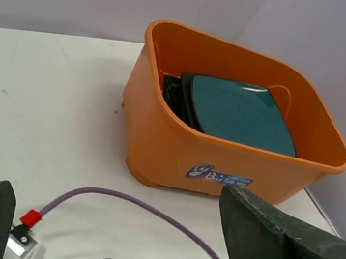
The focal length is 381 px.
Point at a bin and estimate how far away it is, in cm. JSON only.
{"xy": [179, 145], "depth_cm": 54.2}
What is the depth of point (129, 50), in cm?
86.5
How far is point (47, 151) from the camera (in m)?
0.60
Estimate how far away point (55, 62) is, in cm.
73.6
